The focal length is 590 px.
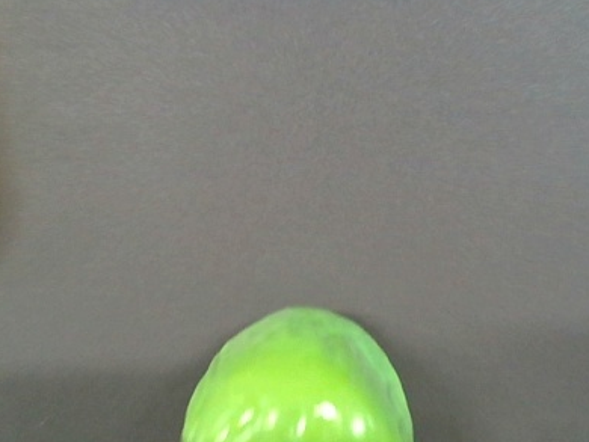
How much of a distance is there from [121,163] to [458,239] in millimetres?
126

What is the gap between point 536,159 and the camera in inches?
8.14

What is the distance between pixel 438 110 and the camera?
0.208m

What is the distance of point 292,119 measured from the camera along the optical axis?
0.212 m

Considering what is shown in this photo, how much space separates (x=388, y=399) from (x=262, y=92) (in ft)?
0.376

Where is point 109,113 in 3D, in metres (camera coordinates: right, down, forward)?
(-0.067, -0.039, 0.217)

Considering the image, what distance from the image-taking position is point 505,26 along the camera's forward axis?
0.673 feet

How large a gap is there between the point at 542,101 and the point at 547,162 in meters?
0.021

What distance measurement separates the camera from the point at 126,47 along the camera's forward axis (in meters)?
0.215

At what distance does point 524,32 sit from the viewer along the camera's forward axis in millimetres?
205

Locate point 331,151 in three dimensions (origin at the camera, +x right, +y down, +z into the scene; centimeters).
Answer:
(1.3, -2.5, 21.2)

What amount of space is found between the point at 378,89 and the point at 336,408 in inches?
4.47

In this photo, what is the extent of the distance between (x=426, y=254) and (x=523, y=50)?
3.08 inches

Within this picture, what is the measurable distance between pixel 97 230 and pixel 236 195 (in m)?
0.054

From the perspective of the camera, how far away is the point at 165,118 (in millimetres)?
216

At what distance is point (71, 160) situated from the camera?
0.718ft

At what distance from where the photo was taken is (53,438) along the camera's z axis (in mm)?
226

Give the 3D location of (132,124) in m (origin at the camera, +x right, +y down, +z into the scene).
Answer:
(-0.059, -0.035, 0.217)
